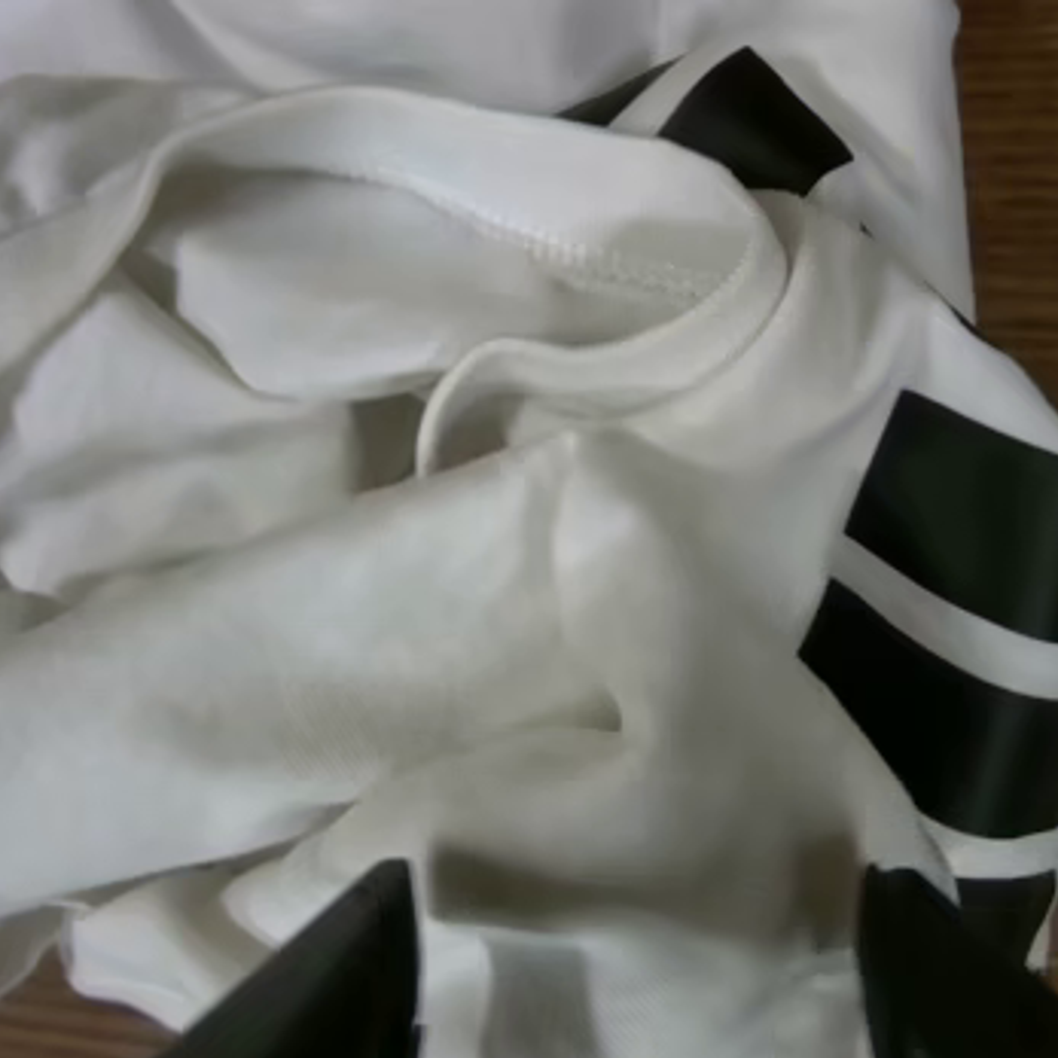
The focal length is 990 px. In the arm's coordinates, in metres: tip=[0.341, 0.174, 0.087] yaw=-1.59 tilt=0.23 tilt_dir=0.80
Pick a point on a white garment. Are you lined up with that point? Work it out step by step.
White garment: pixel (327, 437)
Spot straight below the gripper: (668, 878)
Offset right in the image ~ -0.055 m
Offset up in the image ~ 0.036 m
Image right, in the arm's axes = (cos(yaw), sin(yaw)) = (cos(-1.59), sin(-1.59)) = (-0.019, -1.000)
Image up, in the arm's axes = (-sin(yaw), cos(yaw)) = (1.000, -0.019)
Move = offset right * image right + offset up * image up = -0.055 * (-0.019, -1.000) + 0.036 * (1.000, -0.019) = (0.037, 0.054) m
Target = tip + move = (0.341, 0.174) + (0.037, 0.054) = (0.378, 0.228) m
Length of the move = sqrt(0.037**2 + 0.054**2) = 0.065 m
Lined up (within 0.02 m)? 0.065 >= 0.02, so no
